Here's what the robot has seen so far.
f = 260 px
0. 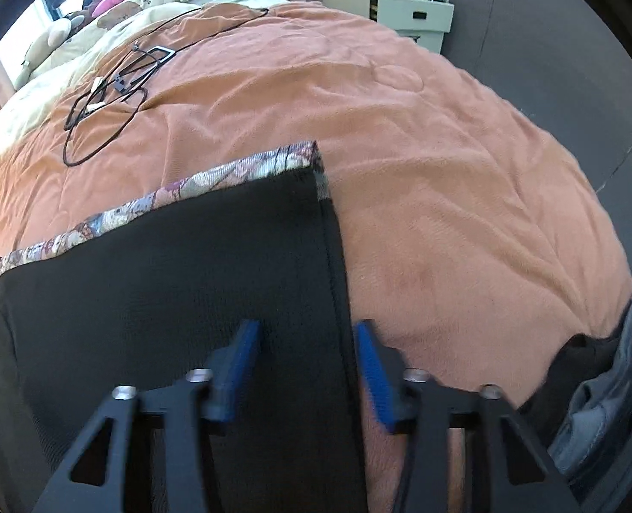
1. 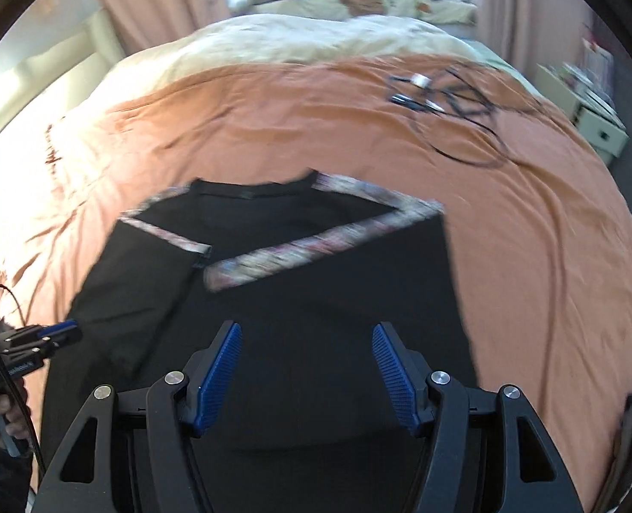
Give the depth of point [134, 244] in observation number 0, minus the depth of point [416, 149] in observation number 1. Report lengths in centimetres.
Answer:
-20.6 cm.
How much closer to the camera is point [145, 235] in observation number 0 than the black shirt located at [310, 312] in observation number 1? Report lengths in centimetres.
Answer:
11.6 cm.
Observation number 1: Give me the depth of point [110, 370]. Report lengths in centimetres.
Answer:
About 24.7 cm.
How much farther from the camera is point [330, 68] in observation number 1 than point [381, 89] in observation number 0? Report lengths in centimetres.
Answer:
30.6 cm.
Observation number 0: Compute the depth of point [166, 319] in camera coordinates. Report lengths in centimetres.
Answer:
About 12.7 cm.
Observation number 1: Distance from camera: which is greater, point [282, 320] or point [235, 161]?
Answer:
Point [235, 161].
